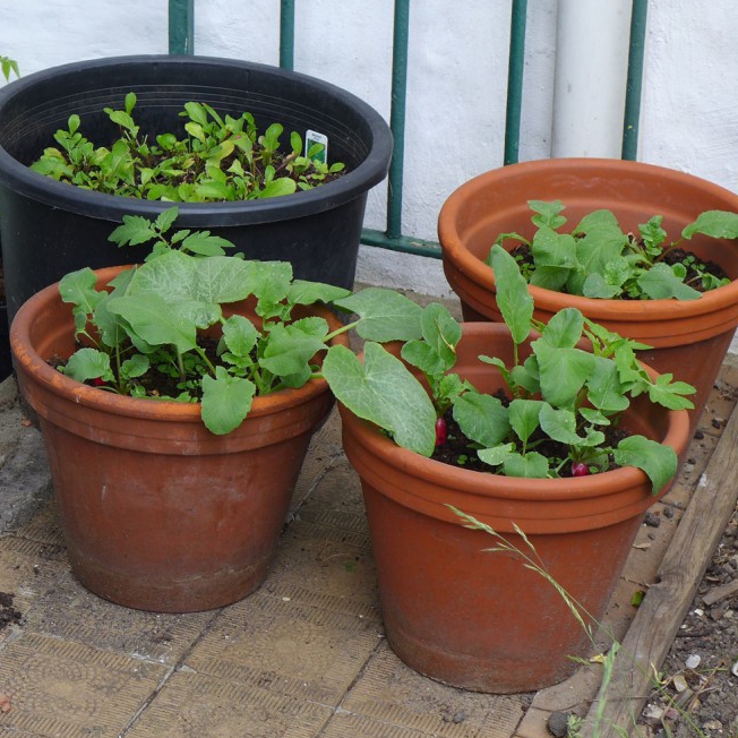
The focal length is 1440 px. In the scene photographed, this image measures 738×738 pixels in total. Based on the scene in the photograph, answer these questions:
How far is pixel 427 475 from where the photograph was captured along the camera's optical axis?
2.11 m

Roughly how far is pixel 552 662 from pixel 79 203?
112 cm

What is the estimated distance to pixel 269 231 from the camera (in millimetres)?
2560

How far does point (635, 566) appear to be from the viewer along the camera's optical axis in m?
2.62

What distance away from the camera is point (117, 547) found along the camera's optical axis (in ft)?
7.96

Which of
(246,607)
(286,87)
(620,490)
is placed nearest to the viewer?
(620,490)

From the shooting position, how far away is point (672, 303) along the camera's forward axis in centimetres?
246

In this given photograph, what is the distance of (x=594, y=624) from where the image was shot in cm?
234

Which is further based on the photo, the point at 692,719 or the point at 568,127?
the point at 568,127

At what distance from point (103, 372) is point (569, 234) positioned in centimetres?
91

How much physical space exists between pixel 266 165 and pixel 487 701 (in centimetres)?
118

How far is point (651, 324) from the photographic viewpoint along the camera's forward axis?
8.09ft

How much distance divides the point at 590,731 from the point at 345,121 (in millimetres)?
1304

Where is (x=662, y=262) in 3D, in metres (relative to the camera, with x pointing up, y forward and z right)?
(0.21, 2.77, 0.57)

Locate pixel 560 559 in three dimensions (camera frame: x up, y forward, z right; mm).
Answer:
(-289, 2180, 291)

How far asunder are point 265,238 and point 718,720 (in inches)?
44.0

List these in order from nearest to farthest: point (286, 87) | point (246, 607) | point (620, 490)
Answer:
point (620, 490)
point (246, 607)
point (286, 87)

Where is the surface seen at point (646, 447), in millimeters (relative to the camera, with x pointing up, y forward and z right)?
(-117, 2136, 414)

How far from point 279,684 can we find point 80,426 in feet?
1.72

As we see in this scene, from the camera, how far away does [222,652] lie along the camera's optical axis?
7.90 feet

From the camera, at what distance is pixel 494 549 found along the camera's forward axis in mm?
2091

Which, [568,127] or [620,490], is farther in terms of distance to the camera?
[568,127]
